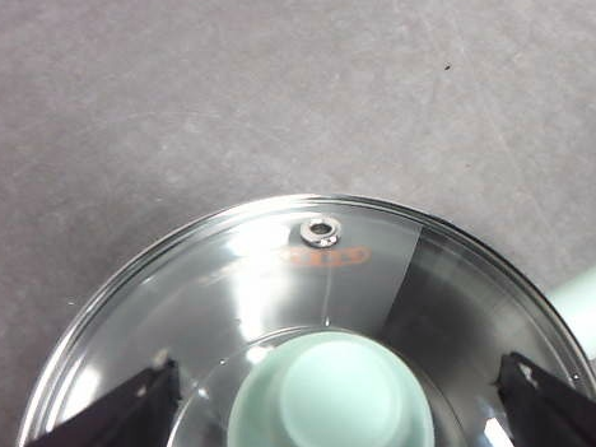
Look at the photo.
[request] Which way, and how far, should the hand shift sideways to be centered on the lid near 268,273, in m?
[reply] 0.025 m left
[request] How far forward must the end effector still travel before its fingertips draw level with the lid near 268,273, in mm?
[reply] 66 mm
